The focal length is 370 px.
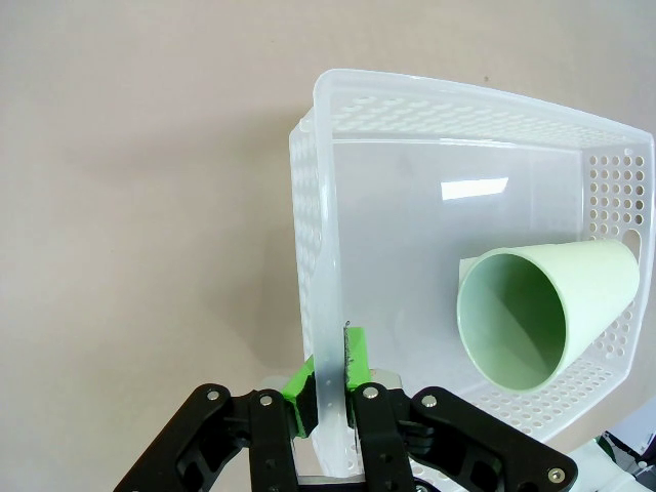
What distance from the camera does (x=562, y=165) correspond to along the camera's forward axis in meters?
0.262

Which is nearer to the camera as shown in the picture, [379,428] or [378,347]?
[379,428]

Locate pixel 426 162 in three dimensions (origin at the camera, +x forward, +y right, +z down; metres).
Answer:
(0.235, 0.066, -0.059)

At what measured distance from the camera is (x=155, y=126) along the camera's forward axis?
0.205m

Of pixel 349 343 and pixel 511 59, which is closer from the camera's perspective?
pixel 349 343

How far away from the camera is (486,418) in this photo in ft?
0.300

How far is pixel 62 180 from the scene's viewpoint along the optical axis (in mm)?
198

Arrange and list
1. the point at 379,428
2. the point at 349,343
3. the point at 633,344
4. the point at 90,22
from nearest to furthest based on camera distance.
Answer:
the point at 379,428 → the point at 349,343 → the point at 90,22 → the point at 633,344

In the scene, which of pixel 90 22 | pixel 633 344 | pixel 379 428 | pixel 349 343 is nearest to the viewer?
pixel 379 428

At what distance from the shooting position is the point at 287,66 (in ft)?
0.700

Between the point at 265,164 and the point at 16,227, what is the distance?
0.613ft

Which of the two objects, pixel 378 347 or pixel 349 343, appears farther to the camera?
pixel 378 347

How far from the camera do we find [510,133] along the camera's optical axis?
212mm

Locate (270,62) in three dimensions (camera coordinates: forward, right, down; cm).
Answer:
(21.1, -3.6, -11.9)

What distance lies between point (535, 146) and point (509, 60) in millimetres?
71

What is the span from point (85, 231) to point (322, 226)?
0.180 m

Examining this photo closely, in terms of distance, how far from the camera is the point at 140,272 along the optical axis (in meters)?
0.221

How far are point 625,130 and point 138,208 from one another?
32.0 cm

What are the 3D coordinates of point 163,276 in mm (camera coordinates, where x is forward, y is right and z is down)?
(225, -106, 16)

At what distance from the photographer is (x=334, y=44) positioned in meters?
0.215

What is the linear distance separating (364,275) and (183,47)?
0.189 m

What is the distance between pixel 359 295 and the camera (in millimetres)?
243

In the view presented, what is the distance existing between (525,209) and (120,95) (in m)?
0.299
